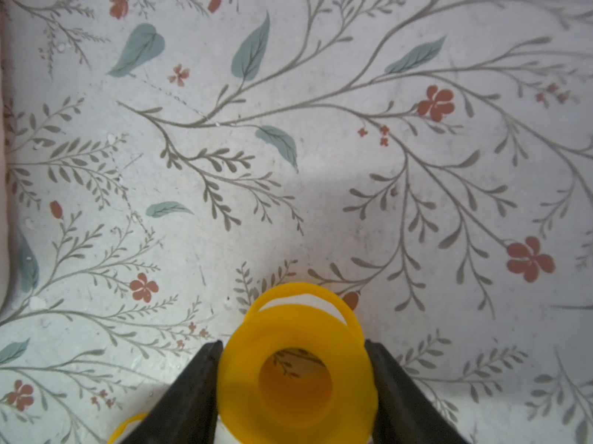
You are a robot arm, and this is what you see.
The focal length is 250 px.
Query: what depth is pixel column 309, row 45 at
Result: roughly 4.7in
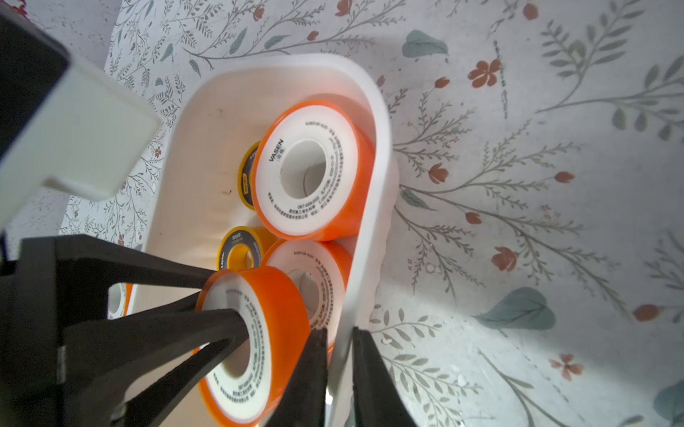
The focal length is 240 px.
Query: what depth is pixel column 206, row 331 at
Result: roughly 4.2in
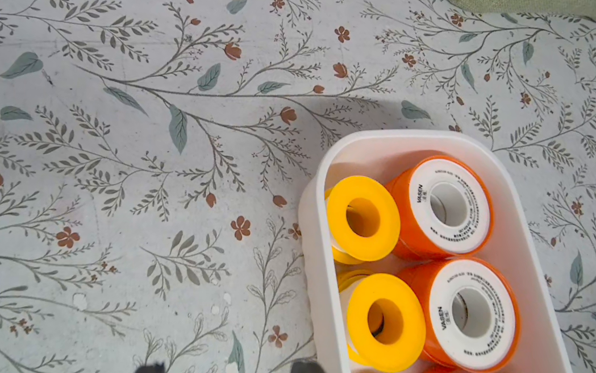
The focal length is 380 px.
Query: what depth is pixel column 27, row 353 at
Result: roughly 8.8in
